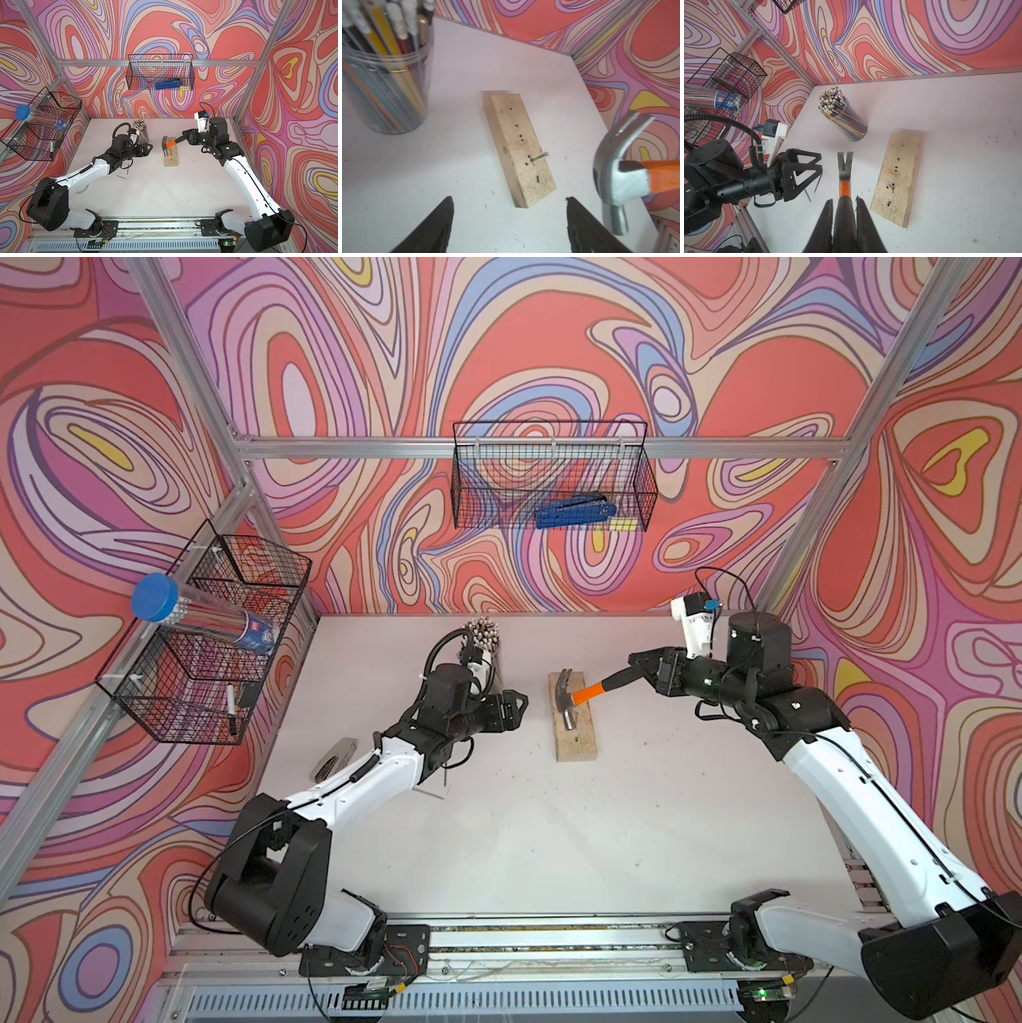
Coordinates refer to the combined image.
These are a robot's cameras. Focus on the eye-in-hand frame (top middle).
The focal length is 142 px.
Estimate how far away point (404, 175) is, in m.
0.20
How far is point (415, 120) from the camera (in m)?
0.20
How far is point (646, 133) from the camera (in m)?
0.54
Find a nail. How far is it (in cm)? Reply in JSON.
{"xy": [539, 157], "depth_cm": 28.3}
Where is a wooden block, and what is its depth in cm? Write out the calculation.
Position in the image: (520, 149)
Opposite edges: (498, 155), (538, 141)
Size in the image = √((538 − 498)² + (155 − 141)²) = 42 px
True size ≈ 8.7 cm
Distance from the camera = focal length × true size ÷ size in the image = 142 × 8.7 ÷ 42 = 29.4 cm
